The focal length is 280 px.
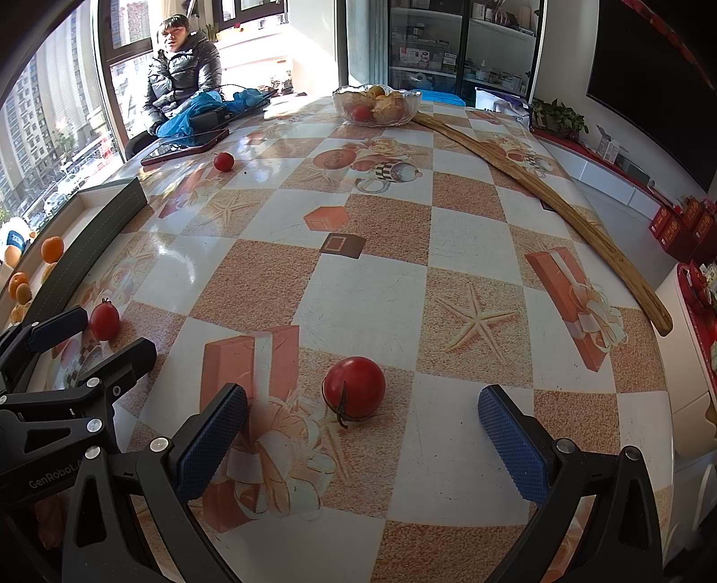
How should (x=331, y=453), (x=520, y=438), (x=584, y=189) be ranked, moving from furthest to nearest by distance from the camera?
1. (x=584, y=189)
2. (x=331, y=453)
3. (x=520, y=438)

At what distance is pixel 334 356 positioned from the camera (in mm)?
124

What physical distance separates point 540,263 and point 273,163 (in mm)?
257

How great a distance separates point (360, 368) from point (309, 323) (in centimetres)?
4.5

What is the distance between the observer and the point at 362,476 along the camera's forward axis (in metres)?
0.09

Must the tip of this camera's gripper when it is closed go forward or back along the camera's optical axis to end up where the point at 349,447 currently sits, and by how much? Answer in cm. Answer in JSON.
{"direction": "back", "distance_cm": 3.0}

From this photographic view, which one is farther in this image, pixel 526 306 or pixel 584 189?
pixel 584 189

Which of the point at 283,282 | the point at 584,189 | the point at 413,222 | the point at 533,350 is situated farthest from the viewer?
the point at 584,189

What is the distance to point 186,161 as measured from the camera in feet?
0.93

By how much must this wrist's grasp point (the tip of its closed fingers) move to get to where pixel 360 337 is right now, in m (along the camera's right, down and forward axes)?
(-0.001, -0.022, 0.000)

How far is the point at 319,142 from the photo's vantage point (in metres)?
0.28

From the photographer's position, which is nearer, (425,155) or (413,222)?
(413,222)

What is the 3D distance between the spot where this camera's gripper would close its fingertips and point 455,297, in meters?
0.07

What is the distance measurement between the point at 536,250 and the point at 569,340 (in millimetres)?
75

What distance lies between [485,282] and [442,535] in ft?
0.44

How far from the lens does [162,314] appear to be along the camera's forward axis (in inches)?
5.36

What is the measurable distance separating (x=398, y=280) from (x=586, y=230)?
17.7 centimetres

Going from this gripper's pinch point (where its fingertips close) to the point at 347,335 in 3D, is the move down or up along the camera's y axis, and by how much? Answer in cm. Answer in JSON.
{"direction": "up", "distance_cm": 2.3}

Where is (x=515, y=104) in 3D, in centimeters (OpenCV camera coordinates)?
(85.0, -111.6, 104.1)

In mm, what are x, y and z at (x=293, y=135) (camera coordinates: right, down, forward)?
(-88, -220, 299)

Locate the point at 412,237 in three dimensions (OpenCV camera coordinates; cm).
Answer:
(3.3, -4.5, 17.2)

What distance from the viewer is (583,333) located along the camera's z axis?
12.7 cm

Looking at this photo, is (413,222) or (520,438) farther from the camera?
(413,222)

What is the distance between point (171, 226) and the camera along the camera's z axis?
0.19 metres

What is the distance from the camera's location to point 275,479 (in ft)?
0.30

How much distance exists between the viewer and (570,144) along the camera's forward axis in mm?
1245

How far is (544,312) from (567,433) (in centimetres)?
7.1
